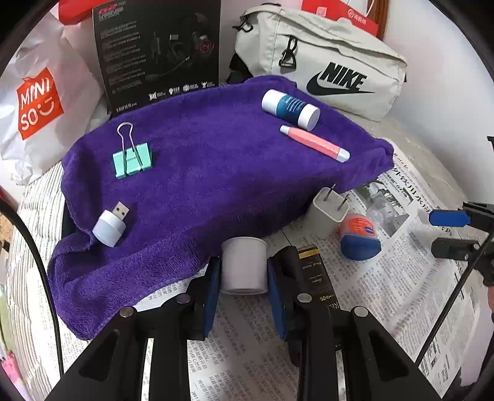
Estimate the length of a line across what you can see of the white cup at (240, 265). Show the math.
Actual span ≈ 2.7 cm
Endpoints: (221, 265), (266, 265)
Span in the image = 266 - 221 = 45 px
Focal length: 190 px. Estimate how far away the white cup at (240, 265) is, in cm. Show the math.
Depth = focal length × actual span / span in the image = 190 × 2.7 / 45 = 11.4 cm
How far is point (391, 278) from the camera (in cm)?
12.3
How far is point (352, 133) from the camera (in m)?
0.200
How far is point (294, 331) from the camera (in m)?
0.065
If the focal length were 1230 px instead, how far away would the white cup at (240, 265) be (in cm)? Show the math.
Depth = focal length × actual span / span in the image = 1230 × 2.7 / 45 = 73.8 cm
